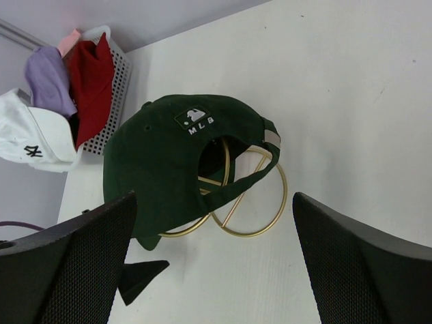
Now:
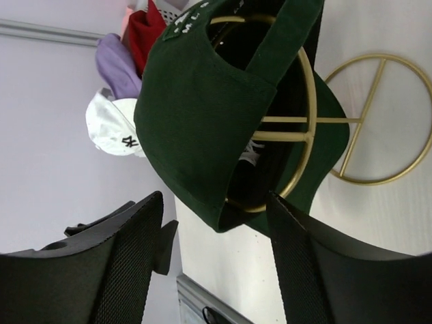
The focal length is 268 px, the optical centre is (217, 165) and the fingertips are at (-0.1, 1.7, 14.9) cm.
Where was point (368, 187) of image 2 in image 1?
[239, 237]
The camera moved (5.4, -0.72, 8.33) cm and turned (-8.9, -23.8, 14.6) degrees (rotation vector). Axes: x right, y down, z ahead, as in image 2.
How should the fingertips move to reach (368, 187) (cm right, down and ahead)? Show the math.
Same point in image 1: (239, 237)
Lens distortion: small
Without the rotation = (239, 237) rotated by (8.9, 23.8, -14.6) degrees = (374, 177)
Disparity in y = 177 - 187 = -10 px
Pixels from centre = 177 - 165 = 12 px
Depth = (focal length * move down - pixels from centre * move ahead) / disparity = (268 * (-0.72) - 12 * 8.33) / (-10) = (-192.96 - 99.96) / (-10) = -292.92 / (-10) = 29.3 cm
Right of the camera: about 16.7 cm
Down from the camera: about 2.4 cm
Offset = (right, down, depth) - fingertips = (16.7, 2.4, 29.3) - (-0.1, 1.7, 14.9) = (16.8, 0.7, 14.4) cm
Between the fingers? no
